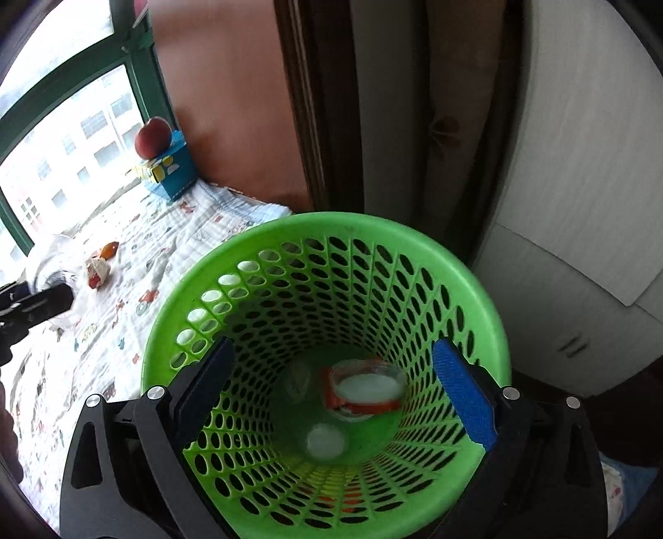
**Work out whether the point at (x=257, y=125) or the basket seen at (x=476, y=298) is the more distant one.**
The point at (x=257, y=125) is the farther one.

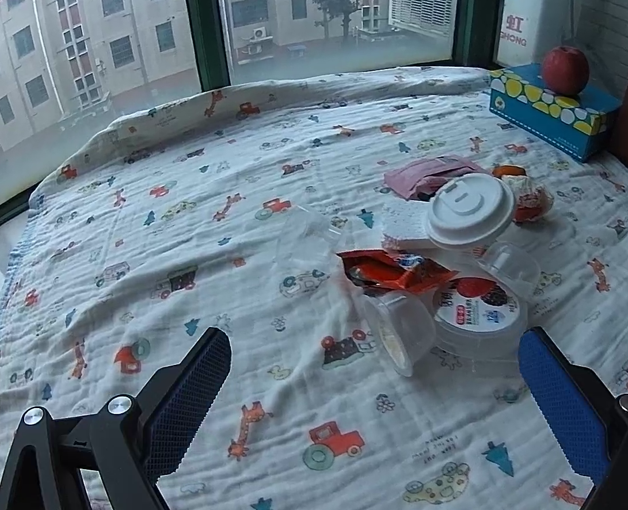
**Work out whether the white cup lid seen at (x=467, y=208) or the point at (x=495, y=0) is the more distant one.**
The point at (x=495, y=0) is the farther one.

